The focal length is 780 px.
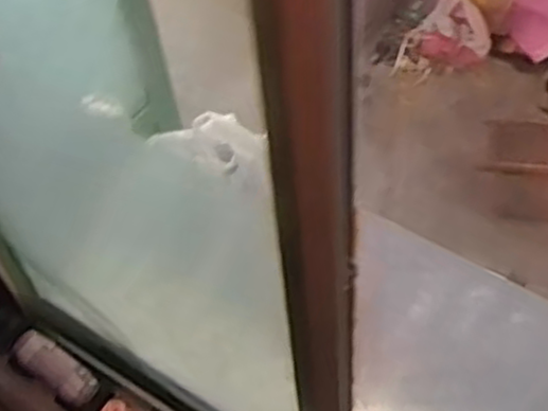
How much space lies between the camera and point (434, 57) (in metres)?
2.601

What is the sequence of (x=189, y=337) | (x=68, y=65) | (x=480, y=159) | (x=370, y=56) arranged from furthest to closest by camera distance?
(x=370, y=56)
(x=480, y=159)
(x=68, y=65)
(x=189, y=337)

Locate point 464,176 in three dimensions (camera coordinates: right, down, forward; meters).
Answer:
(0.571, -0.087, 2.305)

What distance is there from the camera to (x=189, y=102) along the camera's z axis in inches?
95.53

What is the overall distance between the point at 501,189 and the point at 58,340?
1394mm

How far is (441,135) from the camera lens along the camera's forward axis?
235.1 cm

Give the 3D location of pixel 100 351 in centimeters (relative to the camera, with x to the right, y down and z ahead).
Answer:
(-26.3, 22.2, 123.5)

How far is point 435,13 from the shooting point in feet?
8.309

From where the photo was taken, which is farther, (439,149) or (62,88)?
(439,149)

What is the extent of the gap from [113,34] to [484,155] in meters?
1.114

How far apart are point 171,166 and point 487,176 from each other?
38.42 inches

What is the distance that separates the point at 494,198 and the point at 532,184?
0.129m

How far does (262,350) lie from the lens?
3.449 ft

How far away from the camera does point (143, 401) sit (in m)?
1.223

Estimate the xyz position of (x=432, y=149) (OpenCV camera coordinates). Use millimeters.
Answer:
(487, -171, 2368)

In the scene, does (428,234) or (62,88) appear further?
(428,234)

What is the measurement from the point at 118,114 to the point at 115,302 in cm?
69.5

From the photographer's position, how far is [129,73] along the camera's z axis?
1800 mm

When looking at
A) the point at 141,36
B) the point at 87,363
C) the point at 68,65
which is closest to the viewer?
the point at 87,363

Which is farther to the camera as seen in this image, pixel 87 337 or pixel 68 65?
pixel 68 65

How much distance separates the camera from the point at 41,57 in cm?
158.2

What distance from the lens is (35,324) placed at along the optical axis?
1248mm

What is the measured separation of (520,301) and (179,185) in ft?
2.586
